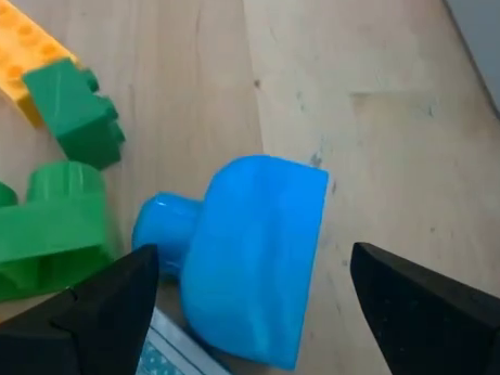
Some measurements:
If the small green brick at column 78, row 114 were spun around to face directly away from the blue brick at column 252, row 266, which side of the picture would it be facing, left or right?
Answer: left
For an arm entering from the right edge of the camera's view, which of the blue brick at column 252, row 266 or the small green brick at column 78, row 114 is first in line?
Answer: the blue brick
